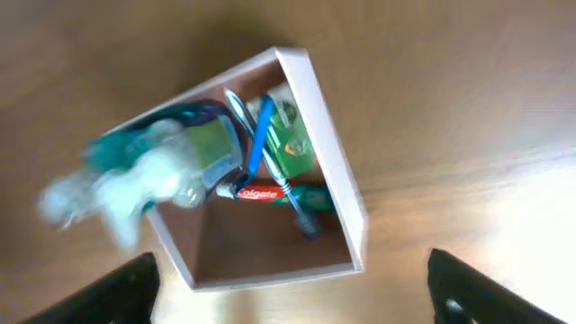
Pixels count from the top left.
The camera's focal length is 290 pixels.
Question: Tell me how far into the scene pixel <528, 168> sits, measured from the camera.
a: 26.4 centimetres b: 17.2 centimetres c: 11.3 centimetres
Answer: a: 26.4 centimetres

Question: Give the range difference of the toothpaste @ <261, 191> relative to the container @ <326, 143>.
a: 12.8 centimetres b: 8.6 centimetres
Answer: b: 8.6 centimetres

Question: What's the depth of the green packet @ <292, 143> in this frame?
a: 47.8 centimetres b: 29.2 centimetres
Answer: b: 29.2 centimetres

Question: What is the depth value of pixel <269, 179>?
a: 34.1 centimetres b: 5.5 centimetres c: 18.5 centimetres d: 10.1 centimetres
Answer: a: 34.1 centimetres

